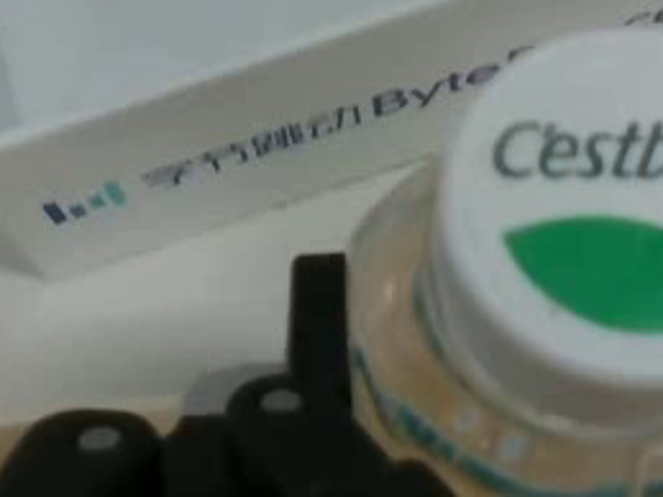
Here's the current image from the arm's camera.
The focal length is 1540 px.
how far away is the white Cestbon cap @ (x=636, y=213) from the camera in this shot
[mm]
144 mm, roughly.
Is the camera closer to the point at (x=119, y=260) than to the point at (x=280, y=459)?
No.
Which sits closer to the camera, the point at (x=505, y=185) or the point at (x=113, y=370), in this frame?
The point at (x=505, y=185).
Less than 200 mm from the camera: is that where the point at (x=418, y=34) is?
No.
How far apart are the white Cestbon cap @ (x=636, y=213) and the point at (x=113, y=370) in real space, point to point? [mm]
approx 242 mm
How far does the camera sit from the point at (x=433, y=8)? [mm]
It's 305 mm away.
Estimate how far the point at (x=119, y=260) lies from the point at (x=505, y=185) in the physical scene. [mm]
roughly 241 mm
